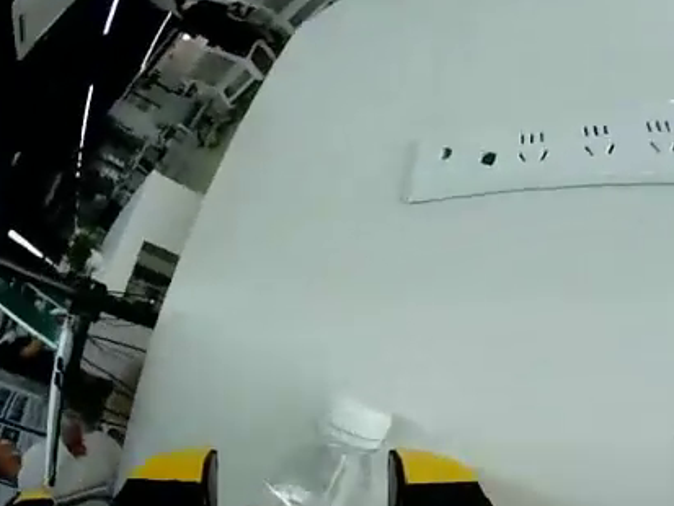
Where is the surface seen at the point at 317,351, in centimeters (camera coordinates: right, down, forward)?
(-1.3, 6.8, 23.0)

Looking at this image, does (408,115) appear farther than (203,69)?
No

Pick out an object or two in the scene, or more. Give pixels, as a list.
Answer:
- strip [603,154]

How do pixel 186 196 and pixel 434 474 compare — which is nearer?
pixel 434 474

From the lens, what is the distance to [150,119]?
4226 millimetres

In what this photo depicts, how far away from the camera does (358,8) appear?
19.73 inches

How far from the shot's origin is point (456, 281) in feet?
0.587

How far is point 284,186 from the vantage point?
0.373 metres

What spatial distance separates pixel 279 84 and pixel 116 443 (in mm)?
1453

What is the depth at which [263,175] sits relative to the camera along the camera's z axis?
43.6 centimetres

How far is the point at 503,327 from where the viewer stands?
0.149 metres

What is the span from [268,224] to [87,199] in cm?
499.3

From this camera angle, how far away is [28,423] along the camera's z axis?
2.045 metres

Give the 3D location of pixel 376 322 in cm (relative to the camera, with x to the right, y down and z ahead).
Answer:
(2.4, 4.2, 20.6)

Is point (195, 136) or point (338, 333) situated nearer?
point (338, 333)

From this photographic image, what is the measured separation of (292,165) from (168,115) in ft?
15.966

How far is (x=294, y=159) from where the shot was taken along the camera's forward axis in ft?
1.278

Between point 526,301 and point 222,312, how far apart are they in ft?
0.994
